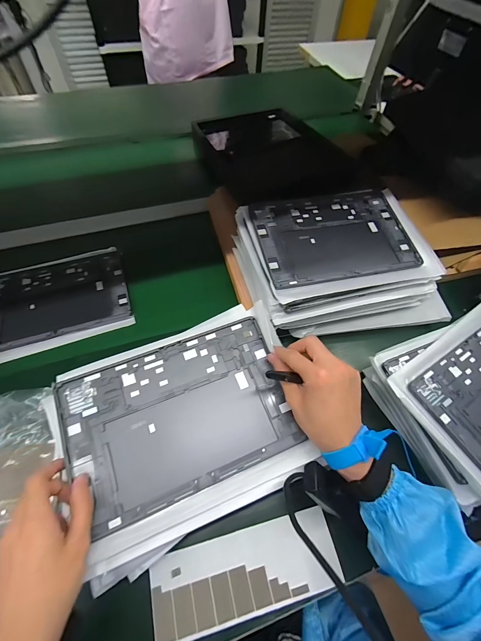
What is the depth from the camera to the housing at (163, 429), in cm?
34.5
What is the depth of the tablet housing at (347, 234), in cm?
49.5
